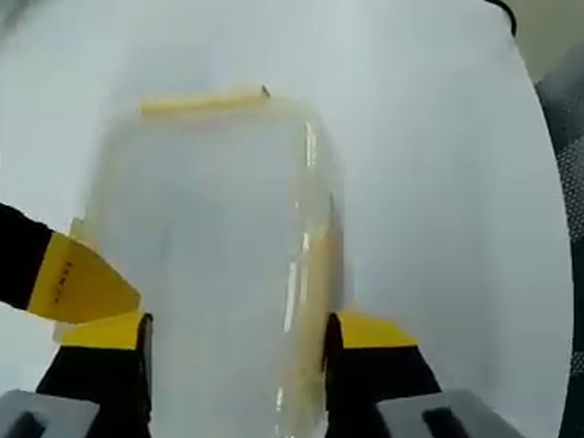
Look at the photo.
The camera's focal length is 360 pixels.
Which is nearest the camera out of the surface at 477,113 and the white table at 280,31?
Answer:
The surface at 477,113.
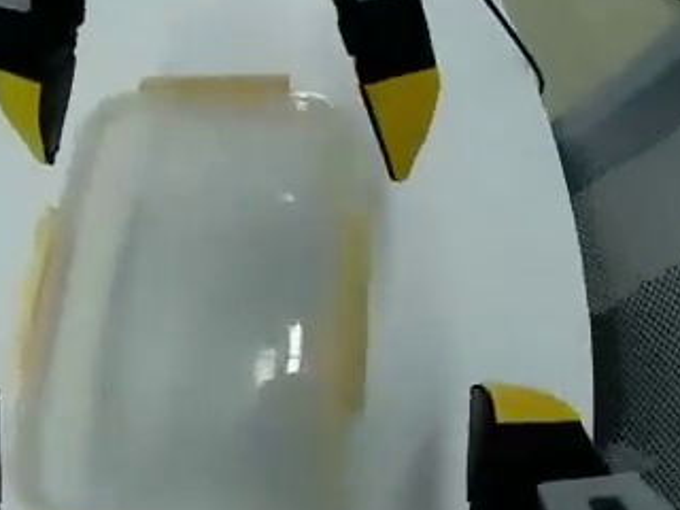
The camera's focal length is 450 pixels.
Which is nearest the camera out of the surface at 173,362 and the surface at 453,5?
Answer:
The surface at 173,362.
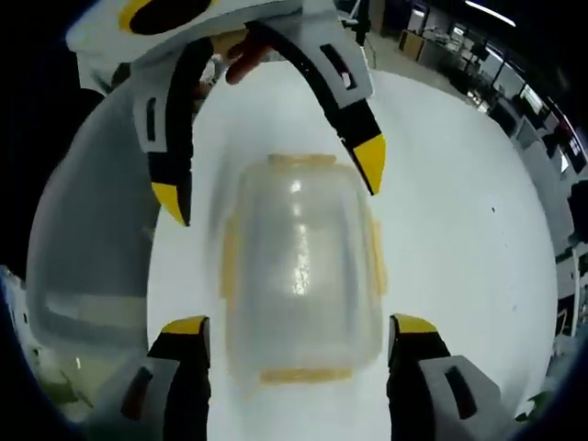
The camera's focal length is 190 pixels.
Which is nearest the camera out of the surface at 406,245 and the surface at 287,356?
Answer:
The surface at 287,356.
